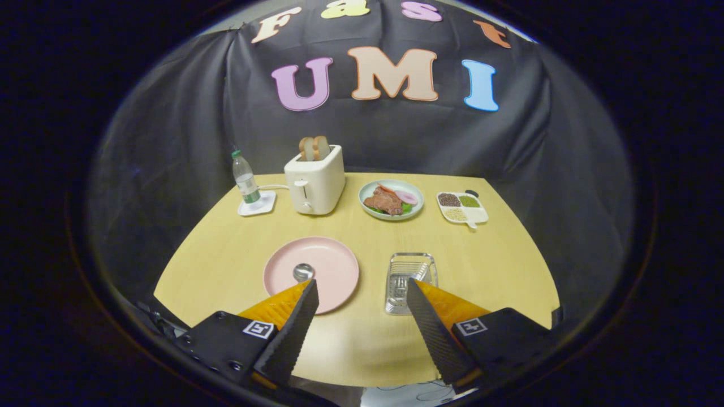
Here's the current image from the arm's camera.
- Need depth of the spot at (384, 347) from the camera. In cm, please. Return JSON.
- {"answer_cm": 23.2}
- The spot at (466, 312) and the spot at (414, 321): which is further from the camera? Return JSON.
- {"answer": "spot at (414, 321)"}
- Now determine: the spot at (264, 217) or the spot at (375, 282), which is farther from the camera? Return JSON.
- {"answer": "spot at (264, 217)"}
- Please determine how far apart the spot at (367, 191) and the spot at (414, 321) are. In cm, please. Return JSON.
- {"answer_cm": 45.1}
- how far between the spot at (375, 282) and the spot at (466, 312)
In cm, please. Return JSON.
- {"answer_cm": 29.1}
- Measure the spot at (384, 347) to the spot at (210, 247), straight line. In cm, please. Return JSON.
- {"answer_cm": 54.7}
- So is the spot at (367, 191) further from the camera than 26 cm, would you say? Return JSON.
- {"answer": true}
